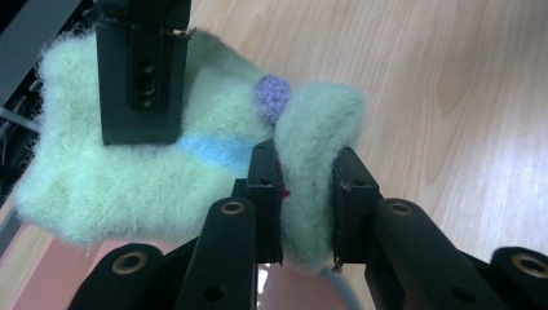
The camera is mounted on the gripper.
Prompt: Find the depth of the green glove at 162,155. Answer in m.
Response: 0.094m

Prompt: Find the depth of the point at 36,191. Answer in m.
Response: 0.101m

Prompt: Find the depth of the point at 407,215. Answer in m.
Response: 0.069m

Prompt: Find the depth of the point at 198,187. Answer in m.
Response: 0.093m

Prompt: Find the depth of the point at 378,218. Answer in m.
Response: 0.071m

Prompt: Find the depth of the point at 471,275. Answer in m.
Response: 0.050m

